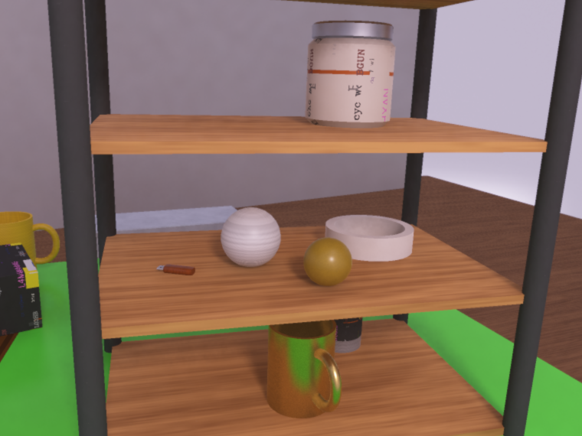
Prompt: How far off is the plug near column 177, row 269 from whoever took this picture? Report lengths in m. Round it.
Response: 0.49 meters

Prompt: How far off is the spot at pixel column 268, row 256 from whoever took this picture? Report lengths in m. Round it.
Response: 0.50 meters

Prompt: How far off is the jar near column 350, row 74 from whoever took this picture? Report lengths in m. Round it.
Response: 0.49 meters

